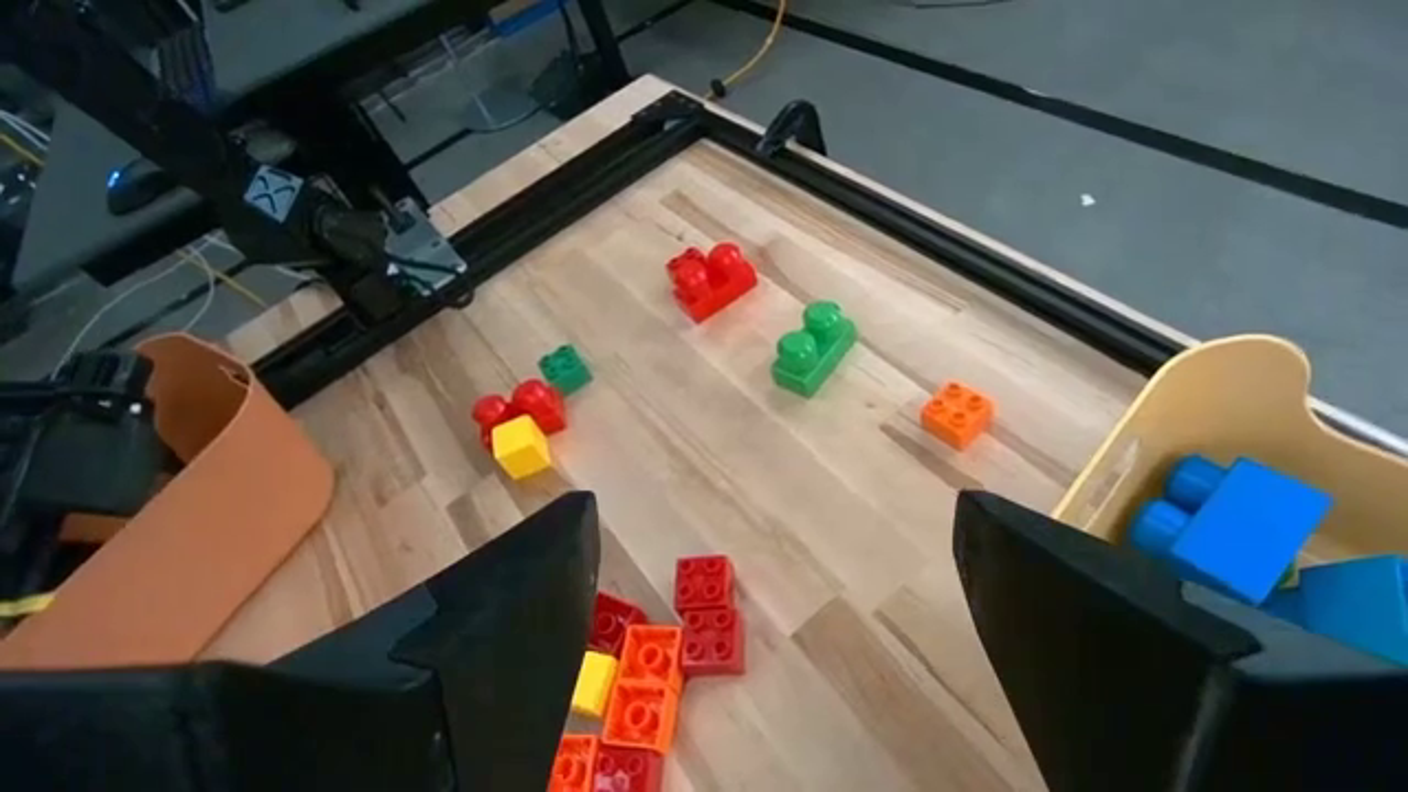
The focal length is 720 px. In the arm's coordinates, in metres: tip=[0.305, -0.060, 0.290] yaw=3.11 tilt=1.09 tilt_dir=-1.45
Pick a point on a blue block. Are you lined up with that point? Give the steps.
Blue block: pixel (1351, 590)
Going straight down, the gripper lands: below the picture
Offset right in the picture: about 0.195 m
Offset up in the picture: about 0.075 m
Picture right, in the arm's axes = (cos(yaw), sin(yaw)) = (cos(3.11), sin(3.11)) = (-1.000, 0.032)
Picture up, in the arm's axes = (-sin(yaw), cos(yaw)) = (-0.032, -1.000)
Move = offset right * picture right + offset up * picture up = 0.195 * (-1.000, 0.032) + 0.075 * (-0.032, -1.000) = (-0.197, -0.069) m
Target = tip + move = (0.305, -0.060) + (-0.197, -0.069) = (0.108, -0.129) m
Distance to move = sqrt((-0.197)^2 + (-0.069)^2) = 0.209 m
Lined up (within 0.02 m)? 0.209 >= 0.02, so no
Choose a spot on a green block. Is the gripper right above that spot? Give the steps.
Green block: pixel (815, 348)
Going straight down, the gripper lands: below the picture
Offset right in the picture: about -0.017 m
Offset up in the picture: about 0.294 m
Picture right, in the arm's axes = (cos(yaw), sin(yaw)) = (cos(3.11), sin(3.11)) = (-1.000, 0.032)
Picture up, in the arm's axes = (-sin(yaw), cos(yaw)) = (-0.032, -1.000)
Move = offset right * picture right + offset up * picture up = -0.017 * (-1.000, 0.032) + 0.294 * (-0.032, -1.000) = (0.008, -0.295) m
Target = tip + move = (0.305, -0.060) + (0.008, -0.295) = (0.313, -0.355) m
Distance to move = sqrt(0.008^2 + (-0.295)^2) = 0.295 m
Lined up (within 0.02 m)? 0.295 >= 0.02, so no
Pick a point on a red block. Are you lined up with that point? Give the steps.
Red block: pixel (716, 623)
Going straight down, the gripper lands: below the picture
Offset right in the picture: about -0.091 m
Offset up in the picture: about 0.109 m
Picture right, in the arm's axes = (cos(yaw), sin(yaw)) = (cos(3.11), sin(3.11)) = (-1.000, 0.032)
Picture up, in the arm's axes = (-sin(yaw), cos(yaw)) = (-0.032, -1.000)
Move = offset right * picture right + offset up * picture up = -0.091 * (-1.000, 0.032) + 0.109 * (-0.032, -1.000) = (0.088, -0.112) m
Target = tip + move = (0.305, -0.060) + (0.088, -0.112) = (0.393, -0.172) m
Distance to move = sqrt(0.088^2 + (-0.112)^2) = 0.142 m
Lined up (within 0.02 m)? 0.142 >= 0.02, so no
